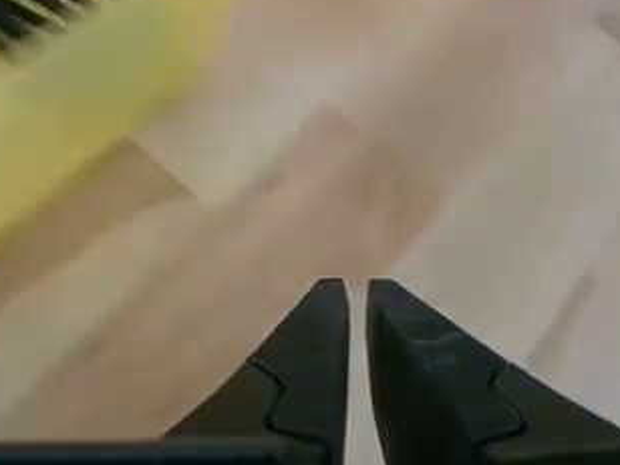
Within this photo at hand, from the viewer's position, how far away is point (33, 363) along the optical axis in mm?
151

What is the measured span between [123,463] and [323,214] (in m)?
0.143

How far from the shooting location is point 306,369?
73 millimetres

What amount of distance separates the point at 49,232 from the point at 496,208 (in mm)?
122

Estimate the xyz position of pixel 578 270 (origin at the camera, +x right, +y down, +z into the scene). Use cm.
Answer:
(7.7, 1.1, 18.8)

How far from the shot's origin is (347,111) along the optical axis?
0.618 ft

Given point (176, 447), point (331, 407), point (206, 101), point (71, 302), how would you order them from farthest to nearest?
1. point (206, 101)
2. point (71, 302)
3. point (331, 407)
4. point (176, 447)

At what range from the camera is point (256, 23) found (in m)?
0.191

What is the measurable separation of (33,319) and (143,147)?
0.168 ft

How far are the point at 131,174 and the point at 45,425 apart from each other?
0.209 ft

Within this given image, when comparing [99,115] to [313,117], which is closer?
[99,115]

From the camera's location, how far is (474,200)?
188 millimetres

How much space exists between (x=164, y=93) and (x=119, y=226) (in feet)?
0.125

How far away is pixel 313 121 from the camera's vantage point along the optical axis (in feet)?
0.607

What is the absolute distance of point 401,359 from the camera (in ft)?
0.267

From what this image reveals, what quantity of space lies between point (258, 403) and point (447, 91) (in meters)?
0.153

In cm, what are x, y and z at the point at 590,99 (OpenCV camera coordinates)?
(9.0, -4.3, 20.8)

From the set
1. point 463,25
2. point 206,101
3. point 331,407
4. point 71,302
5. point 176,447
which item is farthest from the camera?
point 463,25

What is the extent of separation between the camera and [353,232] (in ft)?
0.582

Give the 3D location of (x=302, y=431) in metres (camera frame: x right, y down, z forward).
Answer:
(-0.001, 0.018, 0.060)

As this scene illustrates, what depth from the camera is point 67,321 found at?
0.155m

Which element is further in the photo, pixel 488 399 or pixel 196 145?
pixel 196 145
